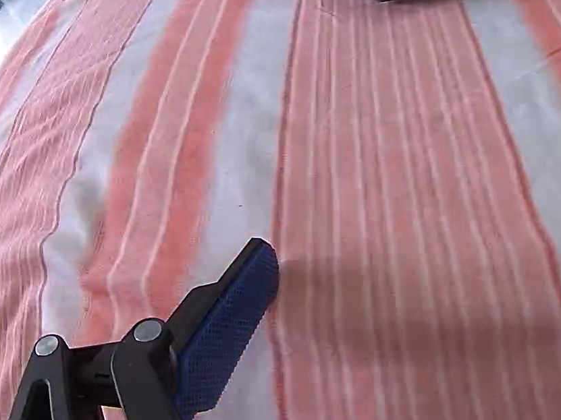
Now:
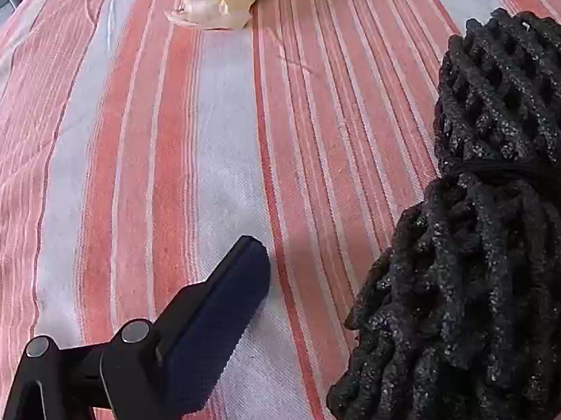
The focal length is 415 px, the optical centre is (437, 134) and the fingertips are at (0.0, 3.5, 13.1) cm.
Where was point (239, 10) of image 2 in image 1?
out of view
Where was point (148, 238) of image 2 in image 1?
[184, 122]
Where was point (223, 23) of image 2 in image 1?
out of view
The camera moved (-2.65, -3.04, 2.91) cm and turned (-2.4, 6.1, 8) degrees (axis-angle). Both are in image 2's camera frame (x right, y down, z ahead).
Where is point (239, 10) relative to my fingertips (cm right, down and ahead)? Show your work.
Same point in image 1: out of view, so can't triangulate
Depth by eye ≈ 15.4 cm
Right of the camera ≈ -8.3 cm
Down from the camera ≈ -5.2 cm
From the fingertips = (right, down, depth) - fingertips = (-8.3, -5.2, 15.4) - (0.0, 3.5, 13.1) = (-8.3, -8.7, 2.3) cm
Would closing now pinch that exact spot? no
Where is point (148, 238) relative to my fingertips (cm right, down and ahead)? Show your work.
Same point in image 1: (184, 122)
Lens distortion: too large to triangulate
Depth by eye ≈ 11.1 cm
Right of the camera ≈ -9.7 cm
Down from the camera ≈ 3.5 cm
From the fingertips = (right, down, depth) - fingertips = (-9.7, 3.5, 11.1) - (0.0, 3.5, 13.1) = (-9.7, 0.0, -2.0) cm
Would closing now pinch that exact spot? no
